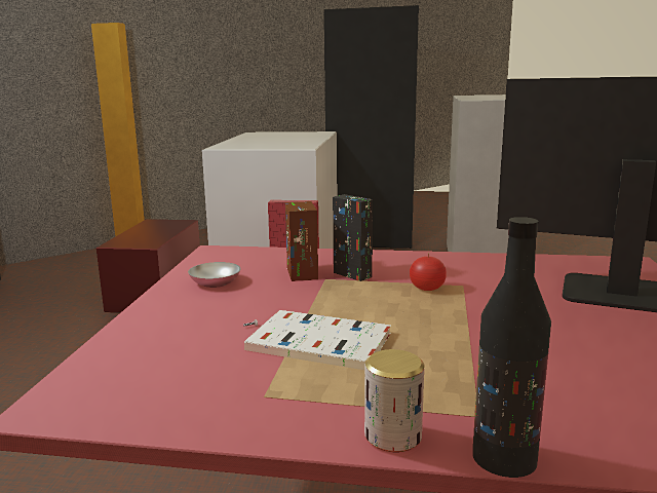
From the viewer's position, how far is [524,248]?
0.67 m

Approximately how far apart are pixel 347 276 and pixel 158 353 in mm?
515

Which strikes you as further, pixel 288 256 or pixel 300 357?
pixel 288 256

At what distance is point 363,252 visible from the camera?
136.6 cm

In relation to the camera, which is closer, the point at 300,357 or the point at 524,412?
the point at 524,412

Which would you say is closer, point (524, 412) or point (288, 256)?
point (524, 412)

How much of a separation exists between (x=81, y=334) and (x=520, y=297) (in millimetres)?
2331

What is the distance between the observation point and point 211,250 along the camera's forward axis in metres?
1.64

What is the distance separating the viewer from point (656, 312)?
1.20 metres

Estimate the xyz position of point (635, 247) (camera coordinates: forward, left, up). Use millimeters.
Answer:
(1230, -605, -1)

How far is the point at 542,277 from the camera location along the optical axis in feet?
4.58

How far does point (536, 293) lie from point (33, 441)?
67.3 cm

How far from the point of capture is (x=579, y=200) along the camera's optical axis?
127.1 centimetres

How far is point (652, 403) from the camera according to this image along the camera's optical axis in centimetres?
88.3

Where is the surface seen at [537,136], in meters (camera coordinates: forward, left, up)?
(1.269, -0.427, 0.226)

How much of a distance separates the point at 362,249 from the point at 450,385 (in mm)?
491

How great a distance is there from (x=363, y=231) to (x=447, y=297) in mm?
230

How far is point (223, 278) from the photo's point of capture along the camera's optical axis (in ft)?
4.33

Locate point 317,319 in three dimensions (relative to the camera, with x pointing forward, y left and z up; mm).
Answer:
(1130, 21, -137)

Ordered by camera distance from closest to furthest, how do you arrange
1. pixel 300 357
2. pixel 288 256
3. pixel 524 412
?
pixel 524 412 → pixel 300 357 → pixel 288 256

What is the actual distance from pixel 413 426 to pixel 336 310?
1.548 feet

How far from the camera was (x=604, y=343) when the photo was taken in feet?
3.51

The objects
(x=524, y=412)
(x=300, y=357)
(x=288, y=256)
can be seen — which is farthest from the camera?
(x=288, y=256)
